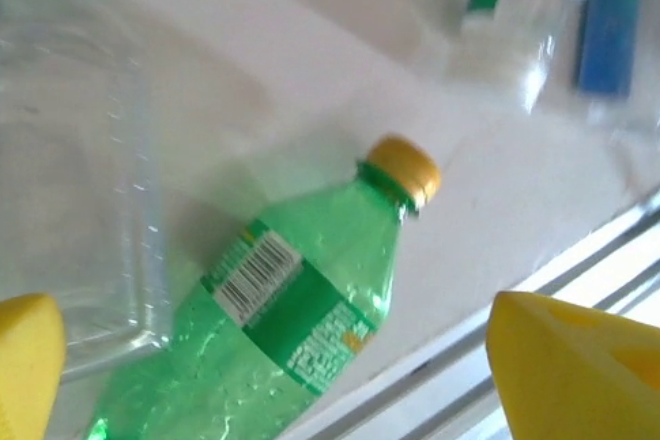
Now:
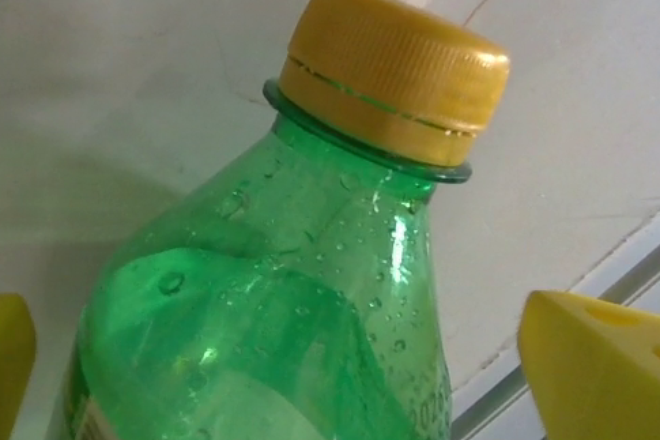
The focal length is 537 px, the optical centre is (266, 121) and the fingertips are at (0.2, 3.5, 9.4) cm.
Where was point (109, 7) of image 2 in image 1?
[292, 115]
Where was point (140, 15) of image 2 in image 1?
[302, 123]
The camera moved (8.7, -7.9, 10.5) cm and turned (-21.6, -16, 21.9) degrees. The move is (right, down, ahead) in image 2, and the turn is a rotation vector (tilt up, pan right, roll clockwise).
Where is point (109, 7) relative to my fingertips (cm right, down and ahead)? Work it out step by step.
In image 1: (292, 115)
Lens distortion: small
Corrected for the turn = (292, 115) rotated by (21.6, 16, -21.9) degrees = (408, -144)
Parallax in x = 408 - 109 = 299 px
Pixels from centre = 408 - 266 = 142 px
Depth = (focal length * move right - pixels from centre * move ahead) / parallax = (537 * 8.7 - 142 * 10.5) / 299 = (4671.9 - 1491) / 299 = 3180.9 / 299 = 10.6 cm
Right of the camera = (x - centre x) * depth / focal length = (109 - 266) * 10.6 / 537 = -3.1 cm
Down from the camera = (y - centre y) * depth / focal length = (7 - 121) * 10.6 / 537 = -2.3 cm
Offset = (right, down, depth) - fingertips = (-3.1, -2.3, 10.6) - (0.2, 3.5, 9.4) = (-3.3, -5.8, 1.2) cm
Would the fingertips close on that exact spot? no
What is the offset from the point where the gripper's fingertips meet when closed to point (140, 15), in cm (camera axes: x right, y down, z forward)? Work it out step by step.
In image 1: (302, 123)
Lens distortion: small
Corrected for the turn = (302, 123) rotated by (21.6, 16, -21.9) degrees = (422, -140)
Parallax in x = 422 - 140 = 282 px
Pixels from centre = 422 - 266 = 156 px
Depth = (focal length * move right - pixels from centre * move ahead) / parallax = (537 * 8.7 - 156 * 10.5) / 282 = (4671.9 - 1638) / 282 = 3033.9 / 282 = 10.8 cm
Right of the camera = (x - centre x) * depth / focal length = (140 - 266) * 10.8 / 537 = -2.5 cm
Down from the camera = (y - centre y) * depth / focal length = (15 - 121) * 10.8 / 537 = -2.1 cm
Offset = (right, down, depth) - fingertips = (-2.5, -2.1, 10.8) - (0.2, 3.5, 9.4) = (-2.7, -5.6, 1.4) cm
Would the fingertips close on that exact spot? no
